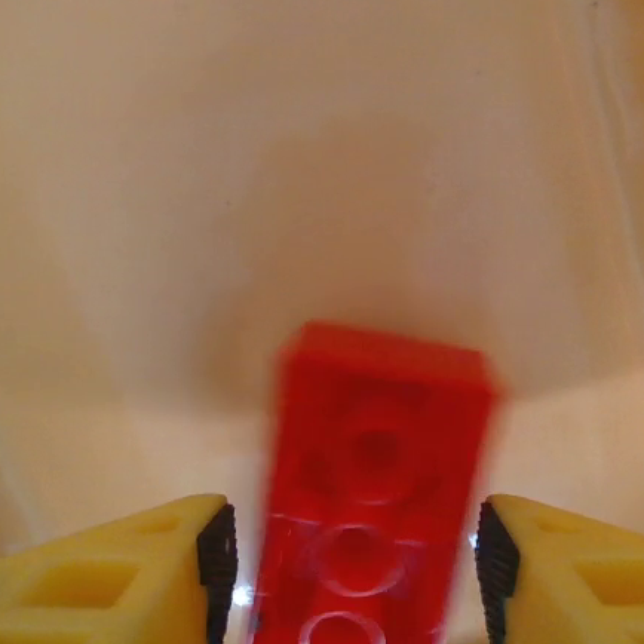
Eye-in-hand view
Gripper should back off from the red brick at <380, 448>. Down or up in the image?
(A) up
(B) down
B
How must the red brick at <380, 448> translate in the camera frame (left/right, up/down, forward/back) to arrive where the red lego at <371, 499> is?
0.0 inches to the left / 0.3 inches down / 0.0 inches forward
